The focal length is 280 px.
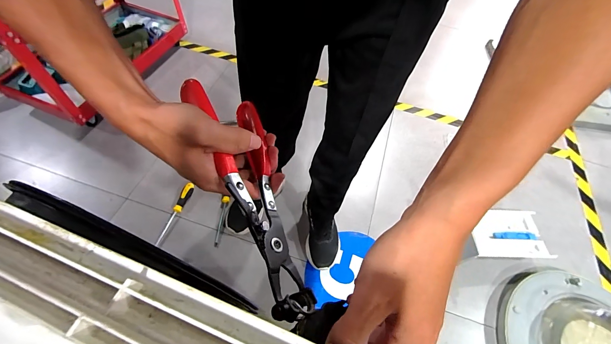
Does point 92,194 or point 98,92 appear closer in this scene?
point 98,92

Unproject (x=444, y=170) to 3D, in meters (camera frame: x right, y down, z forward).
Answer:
(0.092, -0.001, 0.183)

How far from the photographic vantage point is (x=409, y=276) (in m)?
0.166

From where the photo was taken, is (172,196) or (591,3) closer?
(591,3)

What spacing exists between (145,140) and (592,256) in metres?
1.393

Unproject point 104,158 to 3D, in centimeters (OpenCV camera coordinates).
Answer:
(-80.1, -5.2, 109.8)

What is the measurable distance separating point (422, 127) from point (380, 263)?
123.4cm

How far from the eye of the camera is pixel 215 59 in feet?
4.631

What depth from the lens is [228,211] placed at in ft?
3.030

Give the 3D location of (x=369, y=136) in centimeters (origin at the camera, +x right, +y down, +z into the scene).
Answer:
(13.4, -7.5, 57.6)

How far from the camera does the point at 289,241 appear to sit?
2.934 ft

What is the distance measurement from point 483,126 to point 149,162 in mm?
1087

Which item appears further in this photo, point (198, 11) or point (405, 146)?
point (198, 11)

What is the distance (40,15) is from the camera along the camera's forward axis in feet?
0.637

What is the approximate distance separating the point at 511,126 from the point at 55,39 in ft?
1.032

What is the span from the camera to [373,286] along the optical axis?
16.6 cm

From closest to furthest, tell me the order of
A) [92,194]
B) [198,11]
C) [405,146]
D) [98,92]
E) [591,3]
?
1. [591,3]
2. [98,92]
3. [92,194]
4. [405,146]
5. [198,11]

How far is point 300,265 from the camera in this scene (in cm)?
84.8

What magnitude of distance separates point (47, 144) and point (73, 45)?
125.6cm

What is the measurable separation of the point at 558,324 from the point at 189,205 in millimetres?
1155

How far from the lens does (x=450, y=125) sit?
127.3 centimetres

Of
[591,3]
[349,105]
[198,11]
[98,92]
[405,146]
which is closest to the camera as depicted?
[591,3]

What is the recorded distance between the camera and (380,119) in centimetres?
55.6
